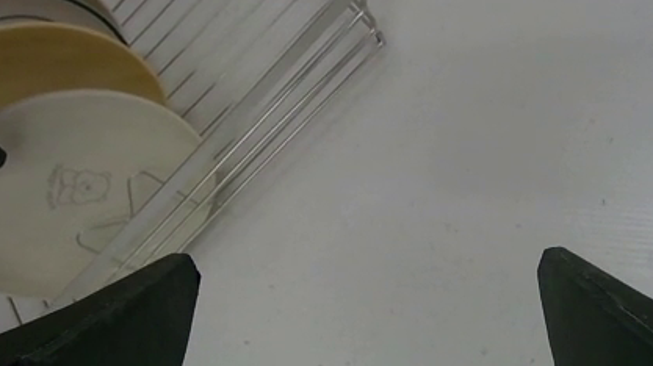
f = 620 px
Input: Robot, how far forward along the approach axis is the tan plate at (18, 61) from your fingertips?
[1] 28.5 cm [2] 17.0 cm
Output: [1] 28.5 cm
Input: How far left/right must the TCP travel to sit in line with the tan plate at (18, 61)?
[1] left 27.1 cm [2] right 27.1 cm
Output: [1] left 27.1 cm
